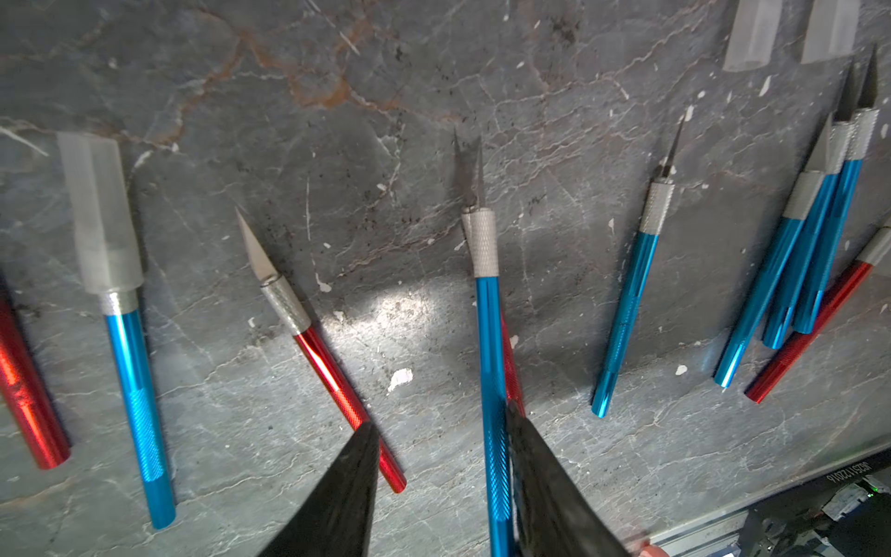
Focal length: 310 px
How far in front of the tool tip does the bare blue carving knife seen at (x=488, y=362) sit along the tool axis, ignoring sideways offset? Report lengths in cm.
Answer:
~1.6 cm
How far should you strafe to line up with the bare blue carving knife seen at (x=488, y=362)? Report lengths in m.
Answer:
0.014 m to the right
